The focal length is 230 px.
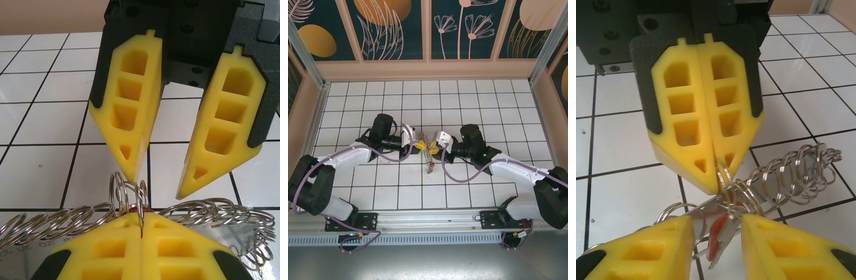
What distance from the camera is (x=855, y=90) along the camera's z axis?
424 mm

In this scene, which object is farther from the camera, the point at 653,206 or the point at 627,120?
the point at 627,120

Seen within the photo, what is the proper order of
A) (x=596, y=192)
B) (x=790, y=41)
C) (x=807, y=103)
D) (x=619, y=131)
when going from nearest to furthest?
(x=596, y=192), (x=619, y=131), (x=807, y=103), (x=790, y=41)

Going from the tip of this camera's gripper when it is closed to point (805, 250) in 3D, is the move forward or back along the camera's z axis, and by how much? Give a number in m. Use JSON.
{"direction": "back", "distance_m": 0.026}

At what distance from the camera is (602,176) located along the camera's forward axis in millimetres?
264

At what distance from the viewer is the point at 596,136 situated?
29.9 centimetres

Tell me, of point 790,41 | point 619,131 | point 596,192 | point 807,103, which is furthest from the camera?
point 790,41

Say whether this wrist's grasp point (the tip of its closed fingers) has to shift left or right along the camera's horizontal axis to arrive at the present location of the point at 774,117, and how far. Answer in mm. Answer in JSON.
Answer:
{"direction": "right", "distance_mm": 89}

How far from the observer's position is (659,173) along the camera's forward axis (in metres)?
0.274

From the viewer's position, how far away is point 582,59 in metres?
0.405

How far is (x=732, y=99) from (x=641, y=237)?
69 millimetres

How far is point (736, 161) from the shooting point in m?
0.103

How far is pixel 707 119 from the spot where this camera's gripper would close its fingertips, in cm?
4.4

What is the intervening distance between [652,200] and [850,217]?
22.4cm

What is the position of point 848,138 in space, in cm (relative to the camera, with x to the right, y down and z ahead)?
(19.7, -0.1, 34.1)

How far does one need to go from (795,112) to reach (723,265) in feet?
0.831

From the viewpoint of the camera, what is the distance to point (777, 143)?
1.059ft

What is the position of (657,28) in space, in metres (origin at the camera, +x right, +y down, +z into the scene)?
(-0.024, -0.046, 0.095)

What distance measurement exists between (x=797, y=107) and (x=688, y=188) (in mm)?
227

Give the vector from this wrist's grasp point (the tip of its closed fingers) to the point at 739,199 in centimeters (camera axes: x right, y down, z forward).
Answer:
(1.1, -0.7, 1.8)

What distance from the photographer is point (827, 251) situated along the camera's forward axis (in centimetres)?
6.2

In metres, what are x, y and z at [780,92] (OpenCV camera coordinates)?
(0.111, -0.082, 0.399)

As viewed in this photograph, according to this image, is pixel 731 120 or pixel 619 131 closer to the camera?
pixel 731 120

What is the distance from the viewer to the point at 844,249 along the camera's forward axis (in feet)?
0.207

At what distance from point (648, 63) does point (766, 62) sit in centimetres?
40.6

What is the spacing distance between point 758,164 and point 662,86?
224mm

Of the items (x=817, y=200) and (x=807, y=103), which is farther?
(x=807, y=103)
